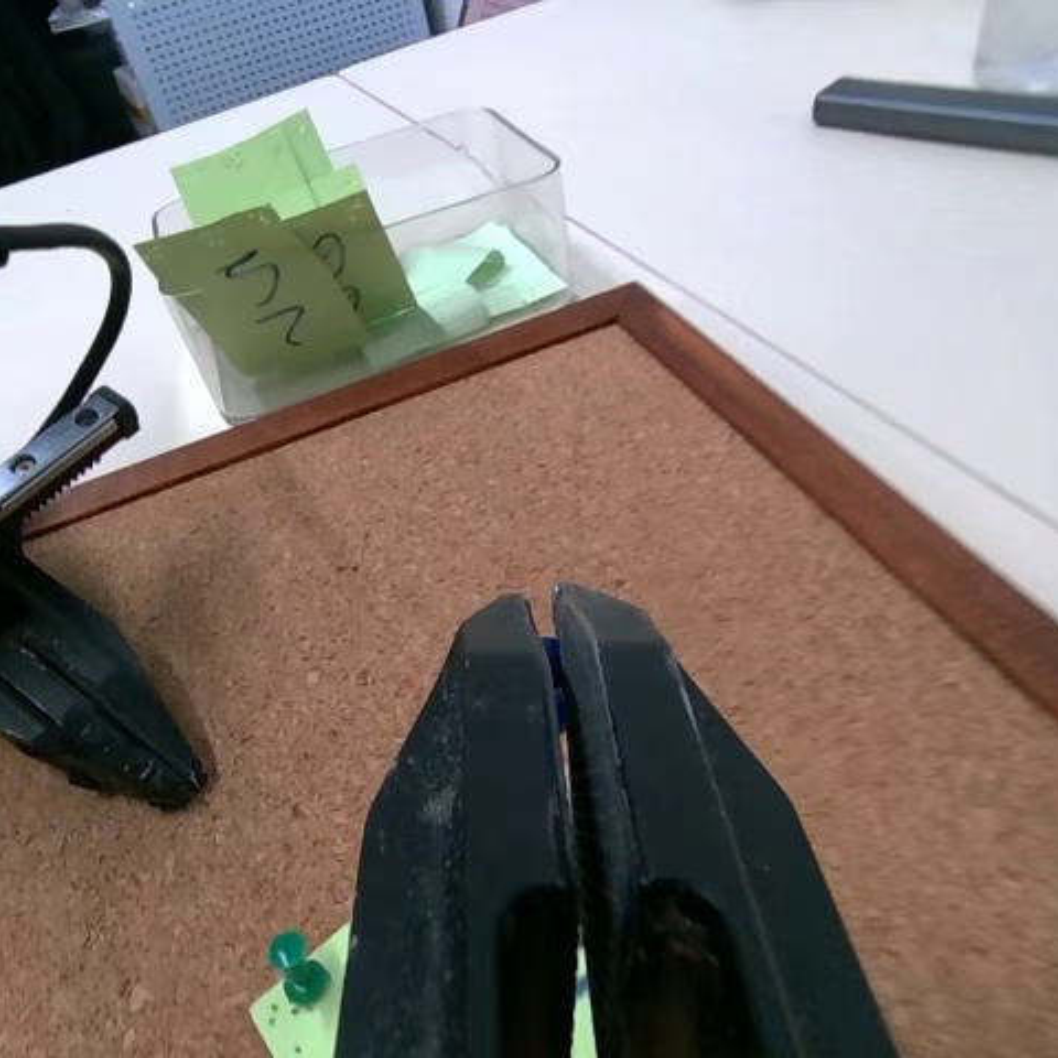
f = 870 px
If someone said the green pushpin is nearer the camera than the green note, would they be right or wrong? right
In photo terms, if a rope tied to the green pushpin is pulled rightwards, does the green pushpin move toward the centre or away from the centre? toward the centre
